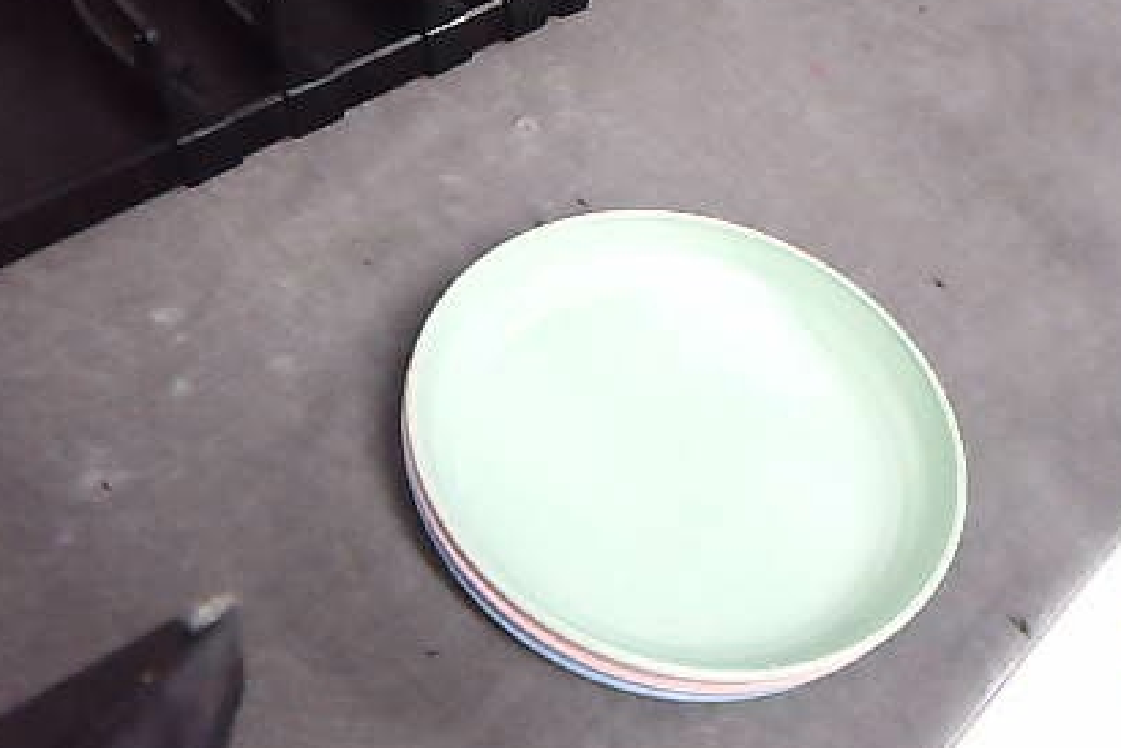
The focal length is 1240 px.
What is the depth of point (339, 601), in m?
0.410
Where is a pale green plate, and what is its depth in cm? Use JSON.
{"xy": [683, 440], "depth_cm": 47.4}
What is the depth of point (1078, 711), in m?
0.463
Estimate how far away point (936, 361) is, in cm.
54.0
